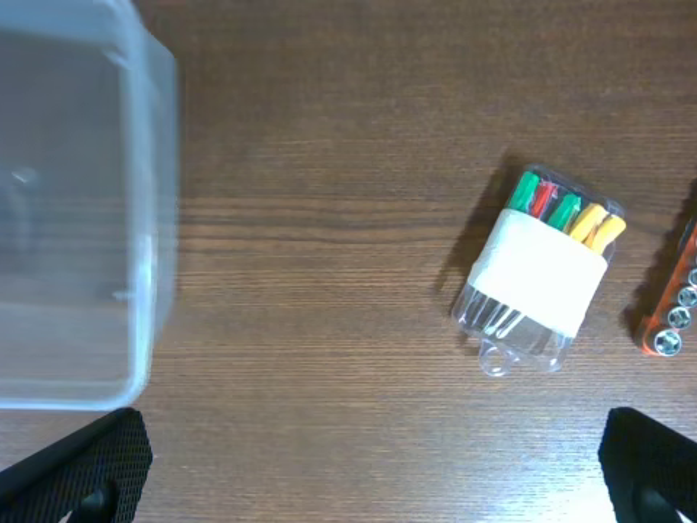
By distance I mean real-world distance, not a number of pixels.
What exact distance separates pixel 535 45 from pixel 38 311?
378 millimetres

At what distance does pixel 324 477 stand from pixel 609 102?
30.8 cm

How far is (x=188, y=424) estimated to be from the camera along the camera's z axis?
30.7cm

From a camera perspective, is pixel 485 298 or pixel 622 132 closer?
pixel 485 298

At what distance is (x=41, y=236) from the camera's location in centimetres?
32.4

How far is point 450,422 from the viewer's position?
29.6 centimetres

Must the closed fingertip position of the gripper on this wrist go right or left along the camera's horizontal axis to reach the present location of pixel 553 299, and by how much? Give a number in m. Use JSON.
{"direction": "right", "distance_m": 0.116}

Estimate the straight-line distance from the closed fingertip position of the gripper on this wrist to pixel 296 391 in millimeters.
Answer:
218

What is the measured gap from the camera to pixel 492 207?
30.5 cm

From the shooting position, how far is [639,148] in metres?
0.30

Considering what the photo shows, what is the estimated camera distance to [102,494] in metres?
0.08

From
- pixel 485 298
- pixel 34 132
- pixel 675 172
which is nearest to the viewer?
pixel 485 298

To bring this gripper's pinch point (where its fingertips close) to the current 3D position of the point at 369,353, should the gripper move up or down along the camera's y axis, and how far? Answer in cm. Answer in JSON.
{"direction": "down", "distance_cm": 2.5}

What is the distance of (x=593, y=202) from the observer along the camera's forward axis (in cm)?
29.8

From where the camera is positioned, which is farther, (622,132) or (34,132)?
(34,132)

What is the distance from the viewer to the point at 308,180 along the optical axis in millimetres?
315

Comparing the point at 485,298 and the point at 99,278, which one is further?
the point at 99,278

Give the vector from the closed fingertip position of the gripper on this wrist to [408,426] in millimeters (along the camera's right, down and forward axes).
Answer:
(35, 70, 203)

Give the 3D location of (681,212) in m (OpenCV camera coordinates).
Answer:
(0.218, -0.032, 0.297)

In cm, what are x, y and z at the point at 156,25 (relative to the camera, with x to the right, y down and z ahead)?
(-13.4, -16.5, 33.2)

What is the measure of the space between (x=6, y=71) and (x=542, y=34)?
37.2 centimetres

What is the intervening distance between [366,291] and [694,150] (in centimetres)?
23.6

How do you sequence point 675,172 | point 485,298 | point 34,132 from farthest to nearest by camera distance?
1. point 34,132
2. point 675,172
3. point 485,298

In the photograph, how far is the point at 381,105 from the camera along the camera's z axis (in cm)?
31.6

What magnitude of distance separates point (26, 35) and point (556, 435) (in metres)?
0.45

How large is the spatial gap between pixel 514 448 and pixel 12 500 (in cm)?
28.7

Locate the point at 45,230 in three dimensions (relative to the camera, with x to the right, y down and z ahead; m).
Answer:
(-0.204, -0.021, 0.324)
